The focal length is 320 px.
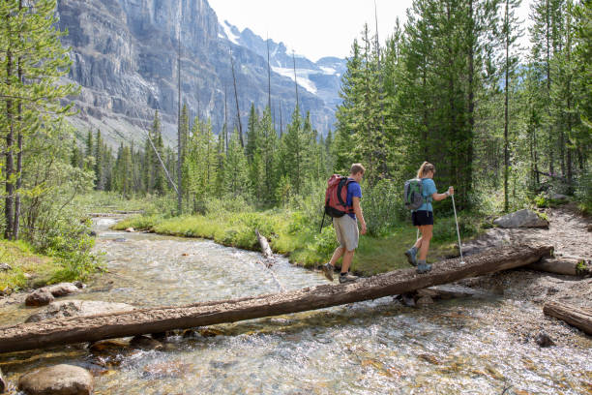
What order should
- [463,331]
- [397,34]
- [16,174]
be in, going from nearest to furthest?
1. [463,331]
2. [16,174]
3. [397,34]

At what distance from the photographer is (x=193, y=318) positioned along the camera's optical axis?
5496mm

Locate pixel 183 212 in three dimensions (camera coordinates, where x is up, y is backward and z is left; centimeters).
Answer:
(-154, -3341, 1161)

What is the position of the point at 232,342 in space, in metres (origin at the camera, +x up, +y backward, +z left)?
(-2.48, -5.56, 1.09)

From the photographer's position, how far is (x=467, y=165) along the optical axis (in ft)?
54.1

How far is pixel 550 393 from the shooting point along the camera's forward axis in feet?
12.6

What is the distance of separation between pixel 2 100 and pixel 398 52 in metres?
29.4

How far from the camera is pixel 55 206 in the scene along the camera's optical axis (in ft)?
42.1

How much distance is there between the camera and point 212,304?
5938 millimetres

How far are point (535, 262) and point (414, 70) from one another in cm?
1531

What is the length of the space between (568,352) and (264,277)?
25.0ft

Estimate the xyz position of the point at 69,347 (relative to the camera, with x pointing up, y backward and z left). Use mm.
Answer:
(-2416, -5242, 3667)

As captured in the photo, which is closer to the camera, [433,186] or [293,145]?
[433,186]

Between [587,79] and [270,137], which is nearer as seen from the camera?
[587,79]

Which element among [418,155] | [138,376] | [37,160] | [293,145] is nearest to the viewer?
[138,376]

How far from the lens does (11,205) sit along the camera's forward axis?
1195 cm

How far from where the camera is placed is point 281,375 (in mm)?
4461

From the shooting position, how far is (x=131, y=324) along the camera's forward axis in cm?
515

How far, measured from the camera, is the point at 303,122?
155 ft

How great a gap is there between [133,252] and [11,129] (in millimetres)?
6877

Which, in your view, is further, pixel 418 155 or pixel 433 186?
pixel 418 155

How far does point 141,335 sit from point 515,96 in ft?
80.5

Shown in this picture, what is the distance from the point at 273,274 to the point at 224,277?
1.58 meters
